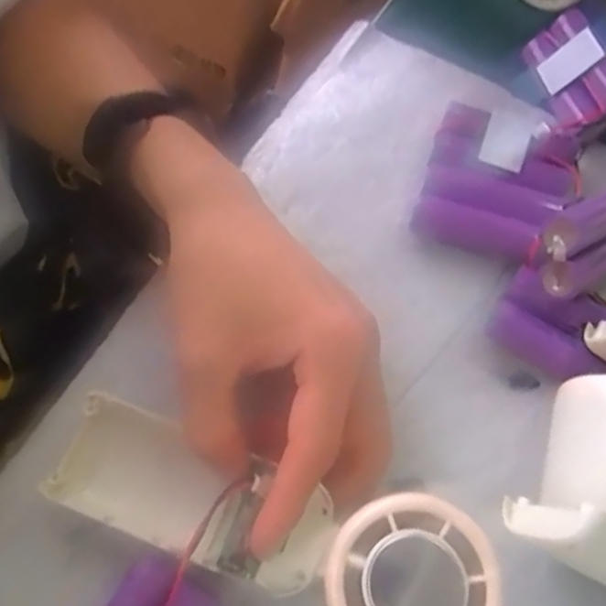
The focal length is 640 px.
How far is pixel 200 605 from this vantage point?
233 millimetres

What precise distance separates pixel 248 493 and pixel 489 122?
20.4cm

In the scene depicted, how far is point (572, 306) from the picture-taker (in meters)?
0.27

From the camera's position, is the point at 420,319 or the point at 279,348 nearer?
the point at 279,348

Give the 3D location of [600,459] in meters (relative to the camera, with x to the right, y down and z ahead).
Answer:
(0.108, 0.057, 0.230)

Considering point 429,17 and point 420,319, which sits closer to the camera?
point 420,319

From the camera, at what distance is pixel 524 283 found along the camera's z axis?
11.13 inches

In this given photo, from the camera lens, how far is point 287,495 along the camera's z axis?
0.22m

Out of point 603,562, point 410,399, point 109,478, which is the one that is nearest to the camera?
point 603,562

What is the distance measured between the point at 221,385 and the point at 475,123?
183 millimetres

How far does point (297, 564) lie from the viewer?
227 millimetres

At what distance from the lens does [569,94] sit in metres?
0.33

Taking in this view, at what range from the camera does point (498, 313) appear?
0.936 feet

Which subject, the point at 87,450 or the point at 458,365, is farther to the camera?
the point at 458,365

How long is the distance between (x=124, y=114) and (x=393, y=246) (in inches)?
5.31

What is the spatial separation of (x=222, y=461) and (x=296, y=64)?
1.906 ft

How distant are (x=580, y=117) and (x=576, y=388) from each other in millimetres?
151

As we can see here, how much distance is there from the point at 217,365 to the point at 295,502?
0.05 meters

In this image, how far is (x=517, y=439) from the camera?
27.5 cm

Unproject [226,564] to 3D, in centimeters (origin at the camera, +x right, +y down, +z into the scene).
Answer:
(-2.7, 9.4, 22.8)

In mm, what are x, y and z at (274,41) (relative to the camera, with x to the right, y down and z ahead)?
(-34, -311, 755)

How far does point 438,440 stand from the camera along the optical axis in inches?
10.80

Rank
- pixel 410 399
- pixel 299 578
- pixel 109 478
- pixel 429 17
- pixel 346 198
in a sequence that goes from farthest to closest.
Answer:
1. pixel 429 17
2. pixel 346 198
3. pixel 410 399
4. pixel 109 478
5. pixel 299 578
